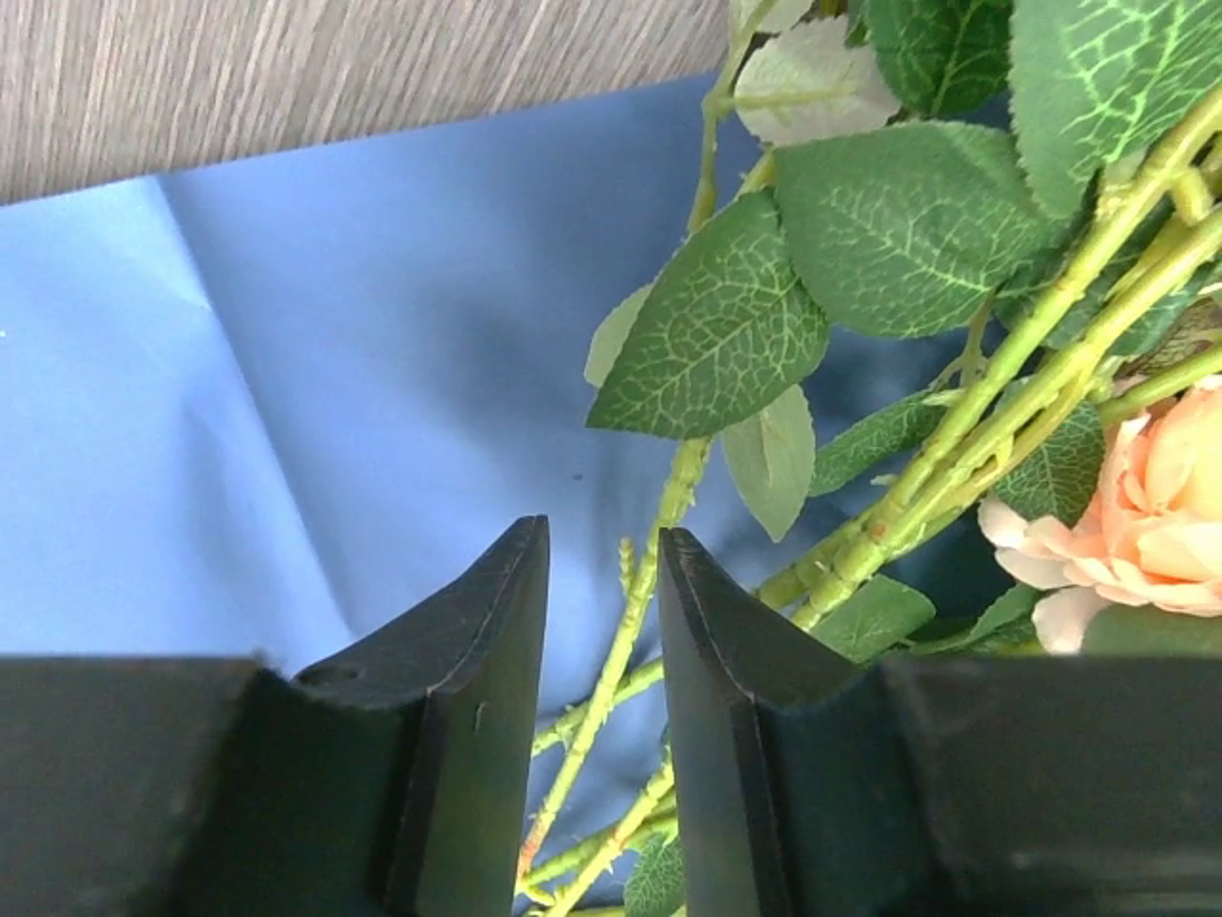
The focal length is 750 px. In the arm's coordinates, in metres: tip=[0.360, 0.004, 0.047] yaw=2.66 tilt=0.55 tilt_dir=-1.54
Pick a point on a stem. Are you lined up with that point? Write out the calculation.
Stem: at (566, 774)
Where the gripper would land: (639, 486)
Error right in the picture ≈ -0.018 m
Error up in the picture ≈ -0.091 m
Picture right, in the arm's axes = (cos(yaw), sin(yaw)) = (cos(2.66), sin(2.66)) = (-0.886, 0.463)
Picture up, in the arm's axes = (-sin(yaw), cos(yaw)) = (-0.463, -0.886)
Move = error right · picture right + error up · picture up = -0.018 · (-0.886, 0.463) + (-0.091) · (-0.463, -0.886) = (0.058, 0.072) m
Goal = tip + move = (0.360, 0.004) + (0.058, 0.072) = (0.418, 0.076) m
Distance to move = √(0.058² + 0.072²) = 0.092 m
Lined up (within 0.02 m)? 0.092 ≥ 0.02, so no
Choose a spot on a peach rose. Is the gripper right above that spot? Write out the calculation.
Peach rose: at (1142, 545)
Where the gripper would land: (639, 486)
Error right in the picture ≈ 0.087 m
Error up in the picture ≈ 0.021 m (measured in the arm's xy plane; from this camera angle, the point appears below the landing spot)
Picture right, in the arm's axes = (cos(yaw), sin(yaw)) = (cos(2.66), sin(2.66)) = (-0.886, 0.463)
Picture up, in the arm's axes = (-sin(yaw), cos(yaw)) = (-0.463, -0.886)
Move = error right · picture right + error up · picture up = 0.087 · (-0.886, 0.463) + 0.021 · (-0.463, -0.886) = (-0.087, 0.022) m
Goal = tip + move = (0.360, 0.004) + (-0.087, 0.022) = (0.273, 0.026) m
Distance to move = √((-0.087)² + 0.022²) = 0.090 m
Lined up (within 0.02 m)? 0.090 ≥ 0.02, so no
